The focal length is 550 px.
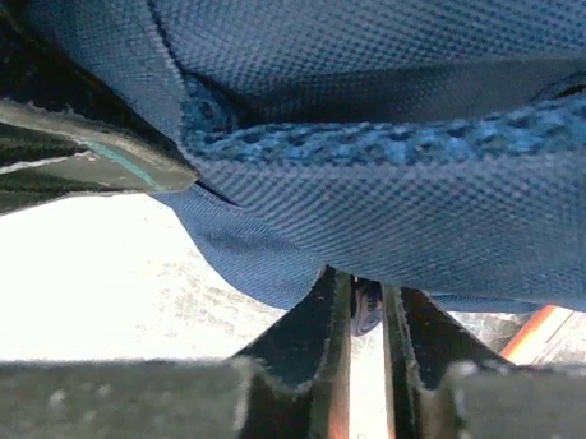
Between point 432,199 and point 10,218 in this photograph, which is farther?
point 10,218

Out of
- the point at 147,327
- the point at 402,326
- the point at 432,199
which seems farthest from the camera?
the point at 147,327

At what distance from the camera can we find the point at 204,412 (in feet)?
0.112

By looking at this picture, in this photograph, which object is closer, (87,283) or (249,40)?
(249,40)

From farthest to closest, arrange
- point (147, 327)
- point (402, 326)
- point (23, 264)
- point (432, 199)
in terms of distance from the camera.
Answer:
1. point (23, 264)
2. point (147, 327)
3. point (402, 326)
4. point (432, 199)

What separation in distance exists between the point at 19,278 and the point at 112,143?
0.209 meters

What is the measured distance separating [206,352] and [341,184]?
20.0cm

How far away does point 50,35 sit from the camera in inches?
3.48

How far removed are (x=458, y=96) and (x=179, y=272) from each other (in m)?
0.207

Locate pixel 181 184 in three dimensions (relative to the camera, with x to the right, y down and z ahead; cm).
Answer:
(-2.6, -0.9, 13.9)

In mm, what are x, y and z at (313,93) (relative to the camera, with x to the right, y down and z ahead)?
(3, -17, 73)

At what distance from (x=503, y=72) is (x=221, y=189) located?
3.9 centimetres

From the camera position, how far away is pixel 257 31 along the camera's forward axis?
6.9cm

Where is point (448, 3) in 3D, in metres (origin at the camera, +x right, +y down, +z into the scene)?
(0.017, -0.024, 0.059)

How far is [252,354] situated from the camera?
0.275 ft

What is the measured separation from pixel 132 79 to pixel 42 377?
6.0cm

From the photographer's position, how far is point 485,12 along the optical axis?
5.7 cm

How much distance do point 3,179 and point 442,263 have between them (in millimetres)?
95

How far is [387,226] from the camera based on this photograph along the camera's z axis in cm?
6.5

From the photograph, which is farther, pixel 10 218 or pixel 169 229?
pixel 10 218

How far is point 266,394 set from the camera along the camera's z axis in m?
0.038

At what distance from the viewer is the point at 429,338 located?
0.278 feet

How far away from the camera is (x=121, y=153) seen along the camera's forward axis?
4.62 inches
